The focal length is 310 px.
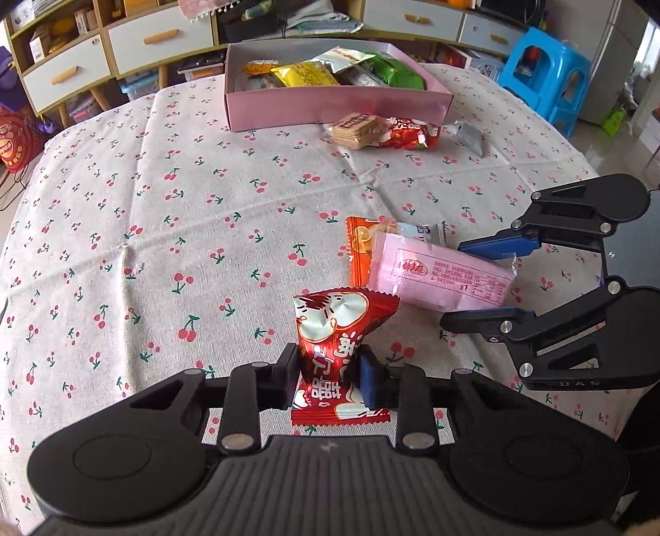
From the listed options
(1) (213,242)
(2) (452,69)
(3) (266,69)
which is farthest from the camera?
(2) (452,69)

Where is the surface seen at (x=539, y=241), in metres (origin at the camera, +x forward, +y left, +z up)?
(0.152, -0.128, 0.024)

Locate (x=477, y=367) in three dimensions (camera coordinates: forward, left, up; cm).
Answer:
(16.9, -9.3, -5.4)

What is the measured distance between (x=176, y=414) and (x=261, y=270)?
13.7 centimetres

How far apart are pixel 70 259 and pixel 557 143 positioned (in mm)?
612

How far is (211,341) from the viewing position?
17.0 cm

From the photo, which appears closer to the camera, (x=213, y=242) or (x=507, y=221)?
(x=213, y=242)

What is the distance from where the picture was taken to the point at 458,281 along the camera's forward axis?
0.521 ft

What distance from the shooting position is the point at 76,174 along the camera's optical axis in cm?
24.6

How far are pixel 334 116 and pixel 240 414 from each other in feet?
0.977

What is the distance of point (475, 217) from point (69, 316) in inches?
13.30

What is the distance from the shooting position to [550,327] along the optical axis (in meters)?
0.112

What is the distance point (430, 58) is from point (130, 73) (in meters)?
1.427

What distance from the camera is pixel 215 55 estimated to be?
2.717 feet

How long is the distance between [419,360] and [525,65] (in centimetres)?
172.9

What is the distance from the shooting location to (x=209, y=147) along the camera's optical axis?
0.853 feet

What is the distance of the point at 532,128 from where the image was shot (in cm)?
34.7

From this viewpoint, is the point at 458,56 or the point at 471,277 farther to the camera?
the point at 458,56

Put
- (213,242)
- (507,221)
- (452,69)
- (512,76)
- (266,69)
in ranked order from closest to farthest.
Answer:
(213,242), (507,221), (266,69), (452,69), (512,76)

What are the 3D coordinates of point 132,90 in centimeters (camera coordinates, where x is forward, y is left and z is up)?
(80.3, 72.3, 70.7)

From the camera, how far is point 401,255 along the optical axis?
0.531 ft

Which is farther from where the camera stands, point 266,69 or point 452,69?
point 452,69

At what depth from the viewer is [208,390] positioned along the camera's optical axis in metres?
0.088
